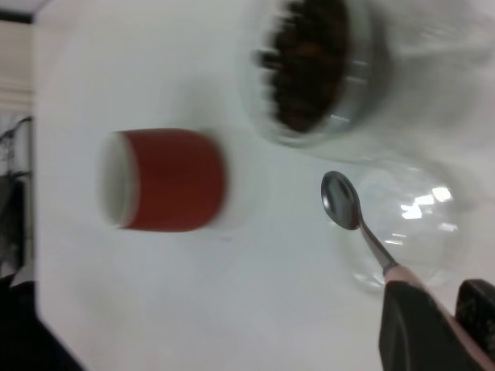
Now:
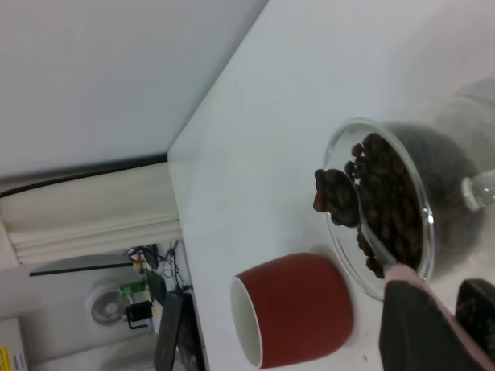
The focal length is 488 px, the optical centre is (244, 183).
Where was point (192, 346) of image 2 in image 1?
[15, 234]
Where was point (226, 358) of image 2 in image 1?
[60, 243]
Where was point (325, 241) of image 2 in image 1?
[214, 124]
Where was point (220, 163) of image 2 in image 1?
[104, 32]
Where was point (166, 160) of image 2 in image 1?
[30, 22]
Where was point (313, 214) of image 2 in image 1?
[205, 96]
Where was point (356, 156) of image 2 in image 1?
[294, 11]
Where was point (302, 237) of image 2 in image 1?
[185, 119]
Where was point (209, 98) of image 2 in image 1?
out of view
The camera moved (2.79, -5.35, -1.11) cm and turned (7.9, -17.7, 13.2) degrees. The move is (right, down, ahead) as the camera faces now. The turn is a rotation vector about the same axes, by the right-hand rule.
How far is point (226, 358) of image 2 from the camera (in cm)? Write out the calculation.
Match in image 1: (60, 243)
Lens distortion: small
Corrected for the turn = (60, 243) rotated by (-7.9, 17.7, -13.2) degrees = (240, 330)
Disparity in y = 330 - 358 = -28 px
Pixels from centre = 330 - 183 = 147 px
Depth = (focal length * move down - pixels from centre * move ahead) / disparity = (488 * (-5.35) - 147 * (-1.11)) / (-28) = (-2610.8 - (-163.17)) / (-28) = -2447.63 / (-28) = 87.4 cm
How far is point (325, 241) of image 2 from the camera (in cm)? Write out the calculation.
Match in image 1: (214, 124)
Lens distortion: small
Corrected for the turn = (214, 124) rotated by (-7.9, 17.7, -13.2) degrees = (361, 182)
Disparity in y = 182 - 241 = -59 px
Pixels from centre = 182 - 183 = -1 px
Depth = (focal length * move down - pixels from centre * move ahead) / disparity = (488 * (-5.35) - (-1) * (-1.11)) / (-59) = (-2610.8 - 1.11) / (-59) = -2611.91 / (-59) = 44.3 cm
